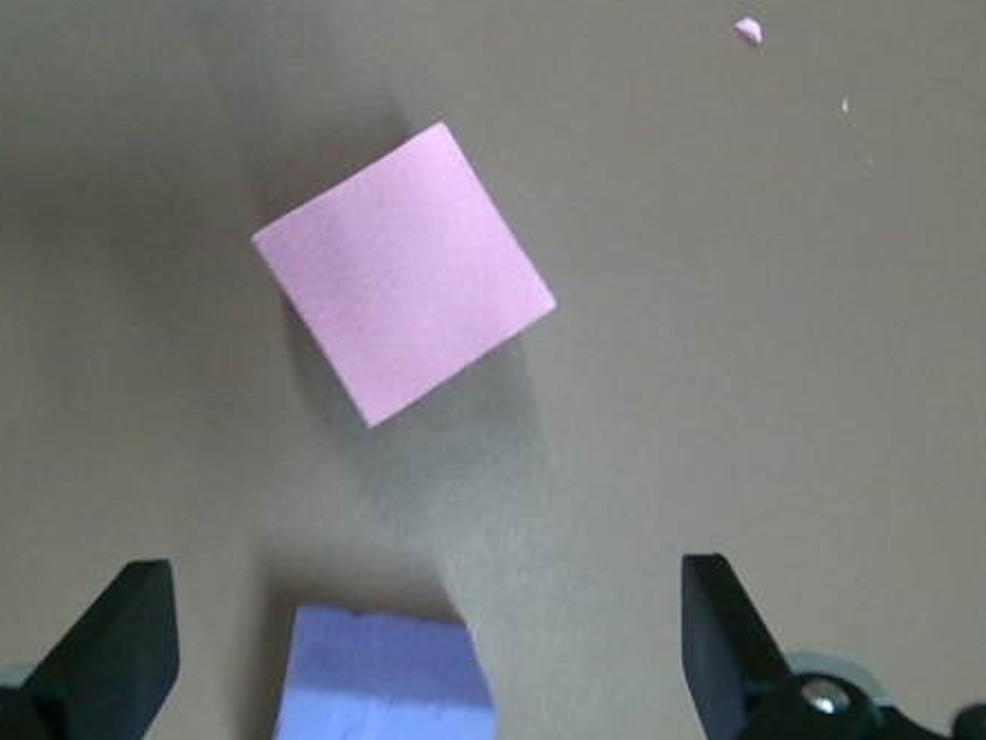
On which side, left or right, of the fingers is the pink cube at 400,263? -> Left.
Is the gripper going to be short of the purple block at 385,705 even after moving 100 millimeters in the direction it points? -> Nope.
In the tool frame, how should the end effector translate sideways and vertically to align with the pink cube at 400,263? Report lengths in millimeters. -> 11 millimeters to the left / 49 millimeters up.
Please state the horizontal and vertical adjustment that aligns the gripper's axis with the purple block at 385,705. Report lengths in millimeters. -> 16 millimeters to the left / 70 millimeters down.
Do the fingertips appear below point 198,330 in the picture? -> Yep.
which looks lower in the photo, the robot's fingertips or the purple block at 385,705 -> The purple block at 385,705.
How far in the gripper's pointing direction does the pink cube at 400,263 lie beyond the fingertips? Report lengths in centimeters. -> 7.2 centimeters.
